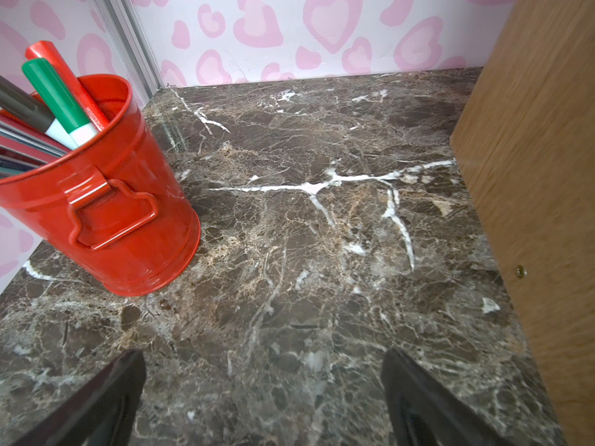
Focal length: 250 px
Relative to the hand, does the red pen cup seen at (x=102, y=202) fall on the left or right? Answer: Left.
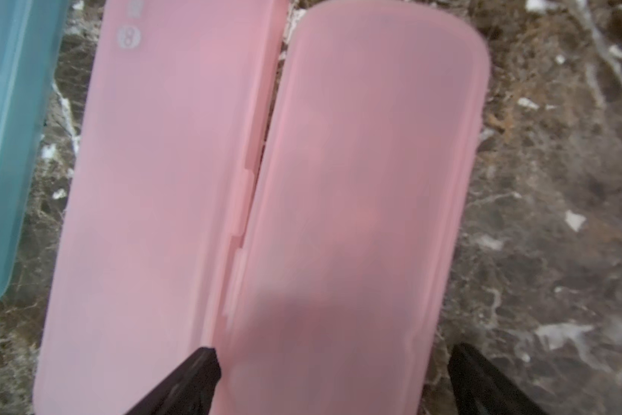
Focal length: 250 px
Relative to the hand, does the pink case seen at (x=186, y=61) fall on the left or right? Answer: Left.
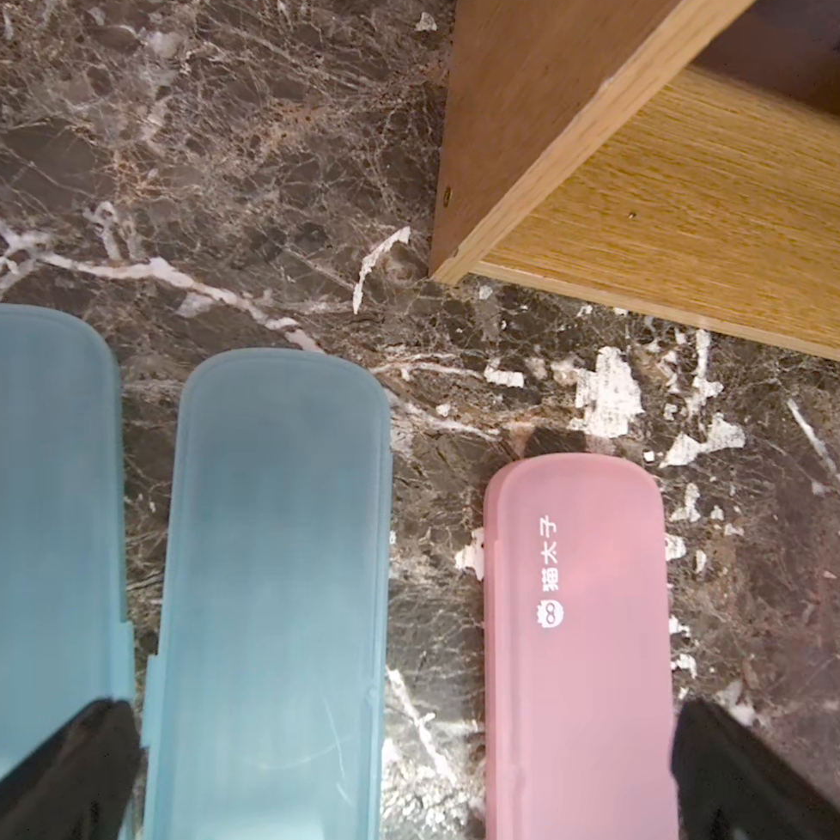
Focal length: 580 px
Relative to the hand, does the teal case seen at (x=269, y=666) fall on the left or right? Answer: Left.
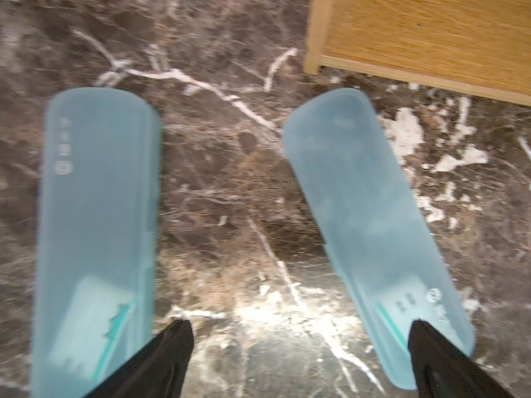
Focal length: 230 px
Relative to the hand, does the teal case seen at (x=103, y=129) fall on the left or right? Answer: Left.
